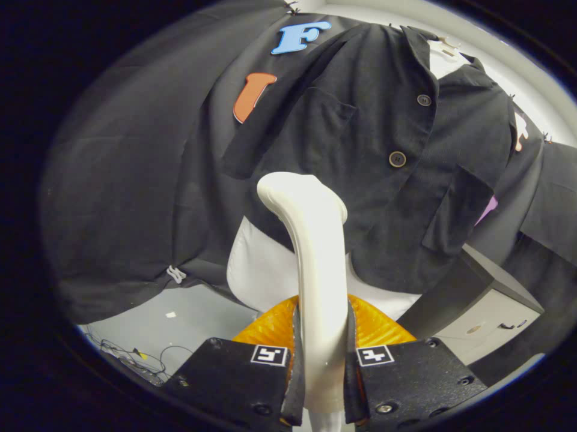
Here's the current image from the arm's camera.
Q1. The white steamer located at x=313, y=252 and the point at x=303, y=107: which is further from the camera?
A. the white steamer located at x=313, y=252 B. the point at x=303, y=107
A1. B.

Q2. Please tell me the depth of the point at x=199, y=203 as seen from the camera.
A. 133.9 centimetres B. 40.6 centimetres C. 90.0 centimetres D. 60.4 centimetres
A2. C.

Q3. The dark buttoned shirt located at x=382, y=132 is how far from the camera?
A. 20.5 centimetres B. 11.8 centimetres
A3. A.

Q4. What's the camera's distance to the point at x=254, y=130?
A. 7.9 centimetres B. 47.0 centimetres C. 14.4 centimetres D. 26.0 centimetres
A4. D.

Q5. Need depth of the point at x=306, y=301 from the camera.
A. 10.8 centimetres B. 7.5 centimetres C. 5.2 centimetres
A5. A.

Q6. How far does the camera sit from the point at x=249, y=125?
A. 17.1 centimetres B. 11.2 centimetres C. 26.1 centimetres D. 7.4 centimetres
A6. C.

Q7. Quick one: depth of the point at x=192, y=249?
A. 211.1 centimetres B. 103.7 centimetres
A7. B.

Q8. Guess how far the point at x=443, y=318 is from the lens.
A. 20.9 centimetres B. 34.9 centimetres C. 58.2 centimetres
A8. A.

